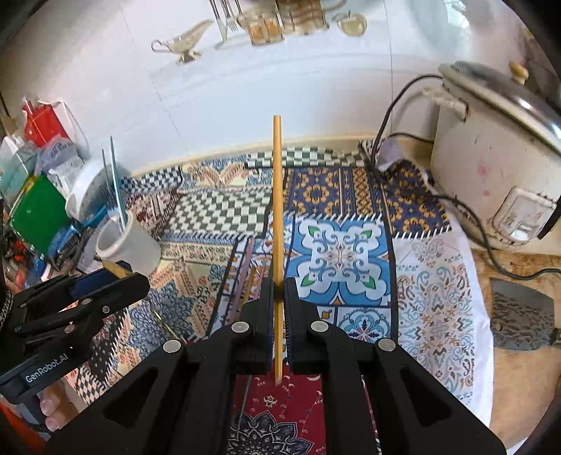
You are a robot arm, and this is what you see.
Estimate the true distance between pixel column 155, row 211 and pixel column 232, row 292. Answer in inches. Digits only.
11.4
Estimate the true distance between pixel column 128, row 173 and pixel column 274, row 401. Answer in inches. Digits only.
26.0
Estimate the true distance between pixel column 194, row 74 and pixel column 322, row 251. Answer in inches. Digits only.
14.9
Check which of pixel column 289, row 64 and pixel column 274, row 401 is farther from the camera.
pixel column 289, row 64
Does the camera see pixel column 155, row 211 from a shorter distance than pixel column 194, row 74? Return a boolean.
false
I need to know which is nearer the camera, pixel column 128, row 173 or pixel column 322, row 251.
pixel column 322, row 251
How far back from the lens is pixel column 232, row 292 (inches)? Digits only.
10.8
